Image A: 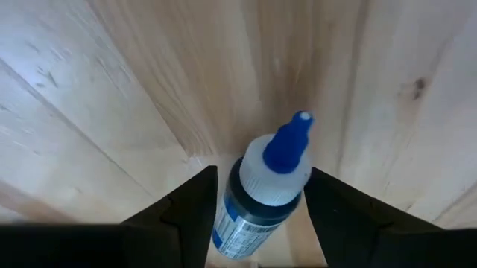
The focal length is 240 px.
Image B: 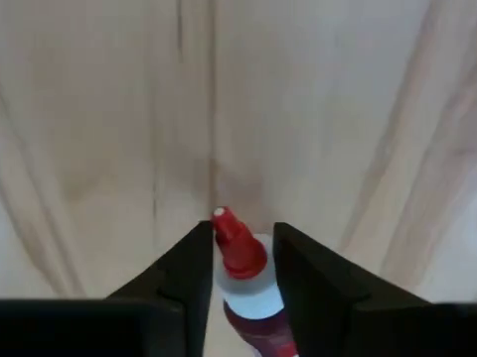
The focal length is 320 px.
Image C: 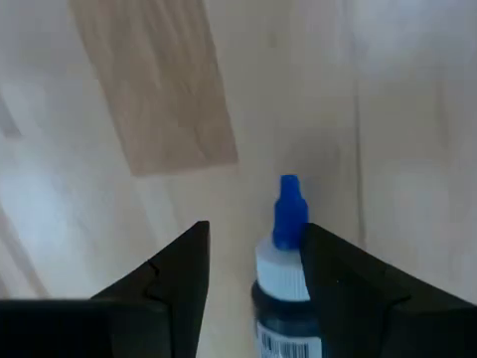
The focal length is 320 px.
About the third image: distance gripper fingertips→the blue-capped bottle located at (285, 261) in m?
0.012 metres in a straight line.

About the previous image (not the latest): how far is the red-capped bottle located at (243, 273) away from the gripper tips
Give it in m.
I'd put it at 0.012 metres.

